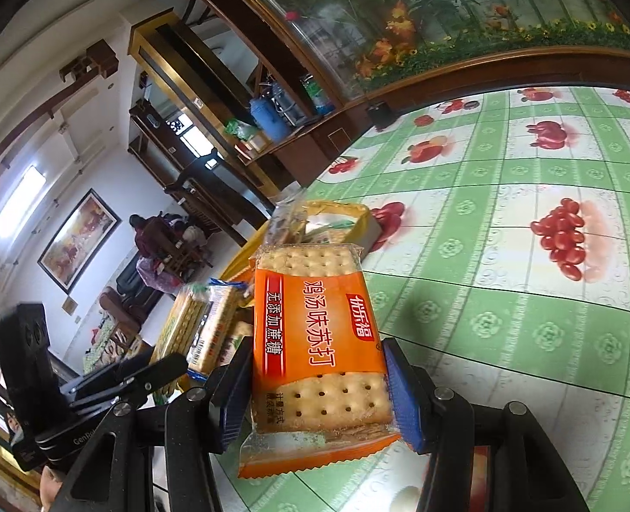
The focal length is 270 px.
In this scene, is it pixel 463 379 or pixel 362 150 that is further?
pixel 362 150

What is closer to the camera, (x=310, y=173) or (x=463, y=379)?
(x=463, y=379)

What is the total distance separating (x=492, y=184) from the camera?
234 millimetres

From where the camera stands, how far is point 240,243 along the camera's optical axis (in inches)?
40.34

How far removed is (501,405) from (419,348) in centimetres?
7.5

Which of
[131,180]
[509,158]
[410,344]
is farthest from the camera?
[131,180]

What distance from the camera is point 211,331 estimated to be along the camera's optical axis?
0.850 feet

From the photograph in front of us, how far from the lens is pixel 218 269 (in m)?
2.971

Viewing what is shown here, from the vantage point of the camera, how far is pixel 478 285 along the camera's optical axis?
0.175 metres

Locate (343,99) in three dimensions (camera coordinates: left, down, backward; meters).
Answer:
(-0.161, -0.898, -1.328)

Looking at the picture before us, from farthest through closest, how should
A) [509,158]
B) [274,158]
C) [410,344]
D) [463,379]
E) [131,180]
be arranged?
[131,180] > [274,158] > [509,158] > [410,344] > [463,379]

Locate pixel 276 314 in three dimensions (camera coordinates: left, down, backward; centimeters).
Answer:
(1.7, 2.5, -11.3)

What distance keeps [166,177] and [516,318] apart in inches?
200.06

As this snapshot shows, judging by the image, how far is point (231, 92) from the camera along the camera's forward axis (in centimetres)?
188.8

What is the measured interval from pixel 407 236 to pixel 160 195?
5061mm

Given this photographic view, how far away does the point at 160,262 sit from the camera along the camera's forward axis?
2.854 meters

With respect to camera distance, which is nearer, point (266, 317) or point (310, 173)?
point (266, 317)

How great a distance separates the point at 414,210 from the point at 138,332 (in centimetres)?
445.7

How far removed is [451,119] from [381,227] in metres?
0.305

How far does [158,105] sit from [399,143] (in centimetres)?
426.2

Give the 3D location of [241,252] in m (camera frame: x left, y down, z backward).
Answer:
(0.112, -0.005, -0.395)

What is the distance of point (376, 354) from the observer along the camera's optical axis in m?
0.101

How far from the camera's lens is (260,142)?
1883mm
